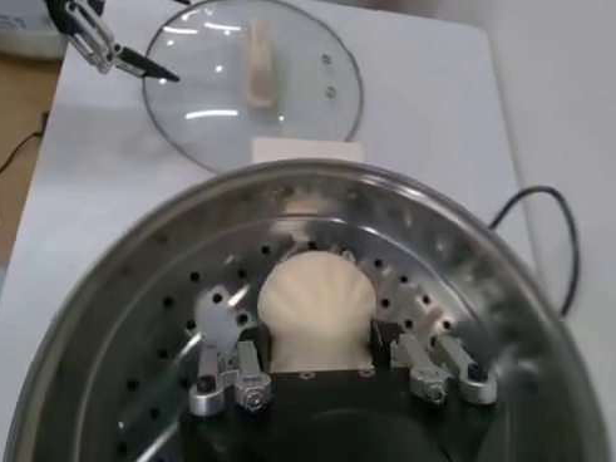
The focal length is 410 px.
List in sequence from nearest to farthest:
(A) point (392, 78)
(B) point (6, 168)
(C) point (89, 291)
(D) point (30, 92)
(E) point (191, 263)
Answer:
(C) point (89, 291) < (E) point (191, 263) < (A) point (392, 78) < (B) point (6, 168) < (D) point (30, 92)

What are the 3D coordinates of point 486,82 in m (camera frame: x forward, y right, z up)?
(0.621, 0.265, 0.221)

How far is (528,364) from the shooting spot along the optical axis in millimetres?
253

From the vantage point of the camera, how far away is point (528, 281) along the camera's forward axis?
25.1 cm

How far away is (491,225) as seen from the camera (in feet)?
1.728

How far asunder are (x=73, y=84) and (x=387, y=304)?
457 mm

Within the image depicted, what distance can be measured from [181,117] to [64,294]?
0.237 metres

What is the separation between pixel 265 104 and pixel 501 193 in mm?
329

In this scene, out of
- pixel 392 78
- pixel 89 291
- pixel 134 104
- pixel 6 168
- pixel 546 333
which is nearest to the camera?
pixel 89 291

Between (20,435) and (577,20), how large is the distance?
25.59 inches

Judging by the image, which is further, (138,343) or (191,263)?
(191,263)

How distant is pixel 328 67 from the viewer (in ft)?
1.820

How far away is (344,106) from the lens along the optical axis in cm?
53.9

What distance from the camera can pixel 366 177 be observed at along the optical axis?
26.6 cm

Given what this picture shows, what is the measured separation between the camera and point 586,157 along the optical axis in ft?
1.533

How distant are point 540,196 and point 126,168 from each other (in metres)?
0.510

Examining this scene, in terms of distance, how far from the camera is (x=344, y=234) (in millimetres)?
309

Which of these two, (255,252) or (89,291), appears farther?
(255,252)

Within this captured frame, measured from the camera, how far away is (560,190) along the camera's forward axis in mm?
501

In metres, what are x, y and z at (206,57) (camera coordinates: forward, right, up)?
(0.531, -0.131, 0.223)

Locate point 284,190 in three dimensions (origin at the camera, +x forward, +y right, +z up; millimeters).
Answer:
(273, -16, 27)

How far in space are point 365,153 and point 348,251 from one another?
25.2 cm

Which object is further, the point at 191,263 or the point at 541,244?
the point at 541,244
